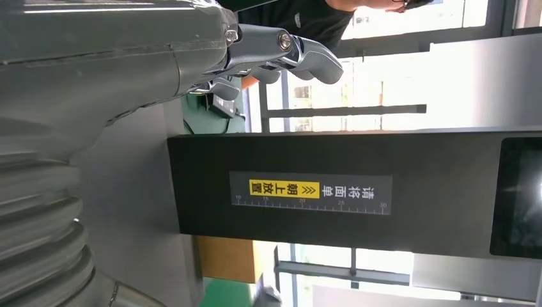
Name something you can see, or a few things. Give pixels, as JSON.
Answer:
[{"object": "post", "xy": [320, 192]}]

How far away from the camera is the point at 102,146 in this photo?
0.29 m
